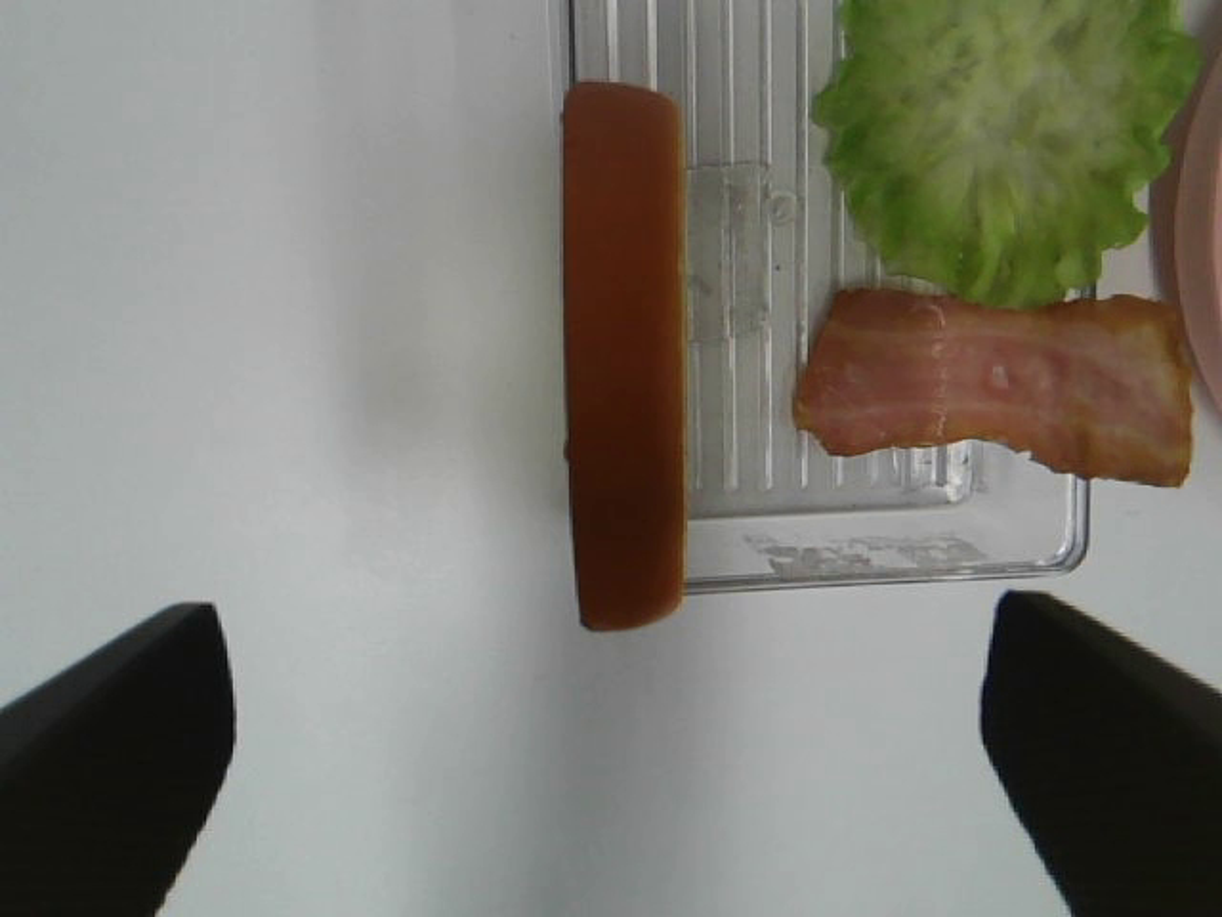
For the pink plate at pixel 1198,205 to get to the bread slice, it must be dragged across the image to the left.
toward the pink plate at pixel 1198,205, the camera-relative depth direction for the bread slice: farther
